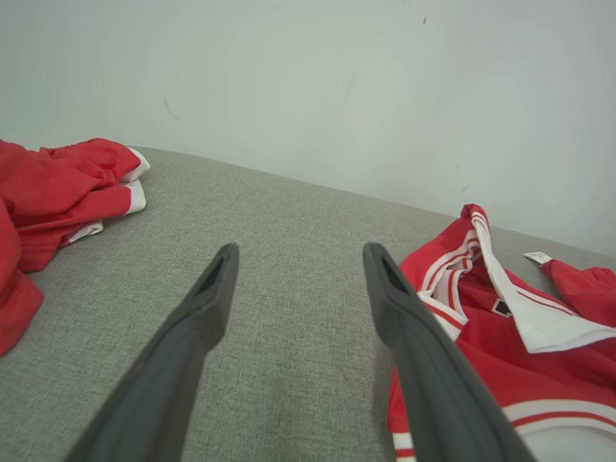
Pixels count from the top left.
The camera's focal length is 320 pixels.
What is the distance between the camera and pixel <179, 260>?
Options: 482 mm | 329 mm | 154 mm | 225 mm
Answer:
225 mm
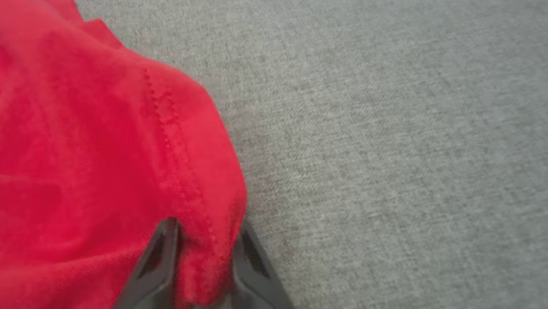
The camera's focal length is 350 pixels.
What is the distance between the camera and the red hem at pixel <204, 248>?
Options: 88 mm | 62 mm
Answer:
88 mm
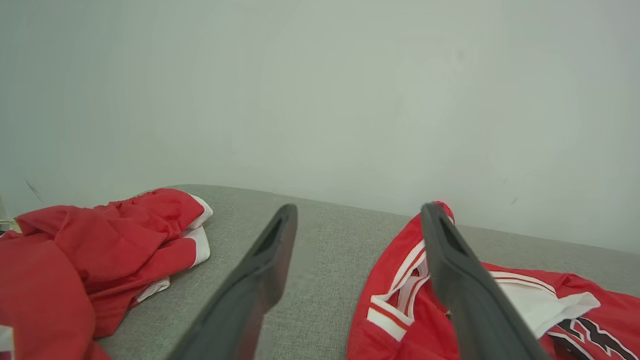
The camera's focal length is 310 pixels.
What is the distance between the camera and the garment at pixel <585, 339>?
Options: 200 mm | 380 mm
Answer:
200 mm
